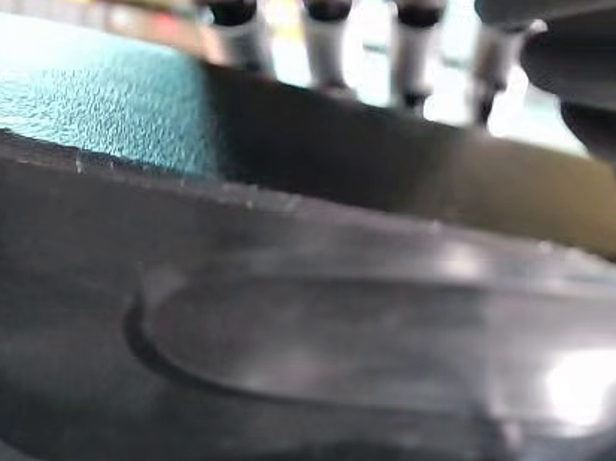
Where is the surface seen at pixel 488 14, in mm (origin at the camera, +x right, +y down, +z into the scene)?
(27, -33, 64)

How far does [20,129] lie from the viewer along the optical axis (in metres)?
0.07

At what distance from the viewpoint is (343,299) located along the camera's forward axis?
0.523 feet

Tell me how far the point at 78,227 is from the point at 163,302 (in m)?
0.04

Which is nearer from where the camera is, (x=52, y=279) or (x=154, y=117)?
(x=154, y=117)

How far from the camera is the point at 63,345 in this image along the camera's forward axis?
0.16 meters

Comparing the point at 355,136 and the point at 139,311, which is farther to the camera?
the point at 139,311

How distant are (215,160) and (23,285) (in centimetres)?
10.3

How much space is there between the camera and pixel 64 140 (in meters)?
0.07

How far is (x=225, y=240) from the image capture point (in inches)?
5.03

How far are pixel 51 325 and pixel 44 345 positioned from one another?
0.01 metres

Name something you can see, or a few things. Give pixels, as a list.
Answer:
- housing [234, 339]

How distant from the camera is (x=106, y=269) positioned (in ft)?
0.44

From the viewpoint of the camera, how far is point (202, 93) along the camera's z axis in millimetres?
79

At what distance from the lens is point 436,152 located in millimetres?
87

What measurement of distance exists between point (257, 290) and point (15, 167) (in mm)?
74

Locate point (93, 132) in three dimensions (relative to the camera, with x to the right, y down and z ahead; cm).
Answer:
(-3.1, -1.4, 6.8)
